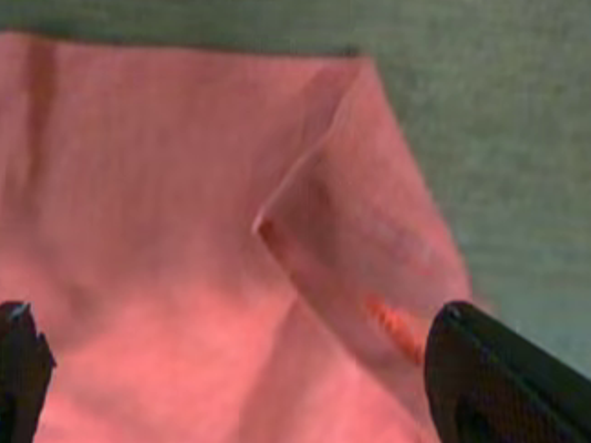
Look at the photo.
**Question:** Checking: how far is the point at [119, 206] from my camera right now?
**Answer:** 15.1 cm

**Question:** Distance from the point at [101, 369] to the point at [119, 206]?
**Answer:** 4.2 cm

**Question:** Can you measure the point at [553, 155] to the point at [196, 223]?
**Answer:** 9.1 cm

**Question:** Give the depth of the point at [101, 369] relative to the camera.
**Answer:** 14.8 cm

**Question:** Work out whether the point at [216, 247] or the point at [473, 401] is the more distant one.
**Answer:** the point at [216, 247]

**Question:** From this vantage point, how far off is the point at [196, 223]?
**Answer:** 15.1 cm

